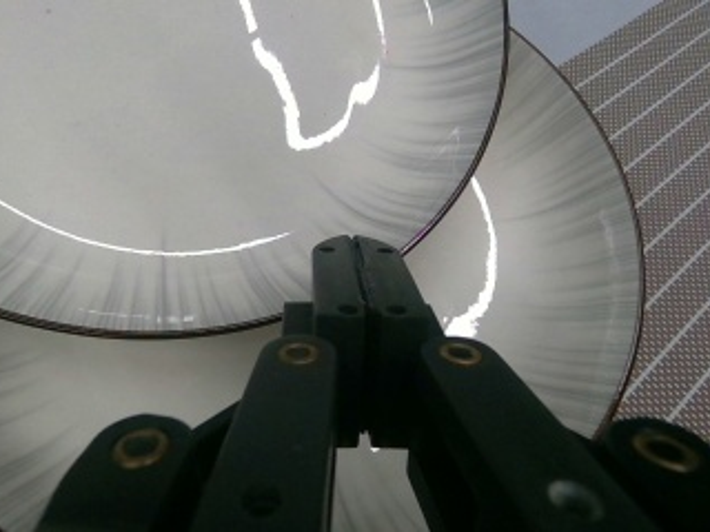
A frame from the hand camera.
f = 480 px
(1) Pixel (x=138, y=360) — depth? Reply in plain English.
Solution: Looking through the camera, pixel (x=138, y=360) is about 12.0 centimeters away.
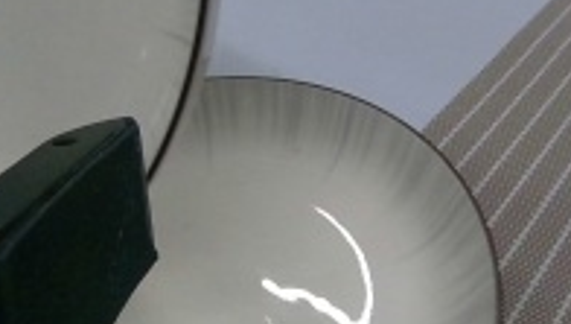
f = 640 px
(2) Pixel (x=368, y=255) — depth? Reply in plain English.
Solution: Looking through the camera, pixel (x=368, y=255) is about 21.3 centimeters away.
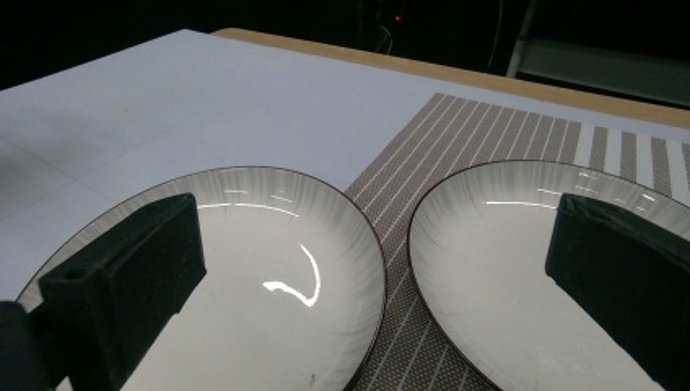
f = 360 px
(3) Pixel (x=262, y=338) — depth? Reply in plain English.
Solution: Looking through the camera, pixel (x=262, y=338) is about 18.8 centimeters away.
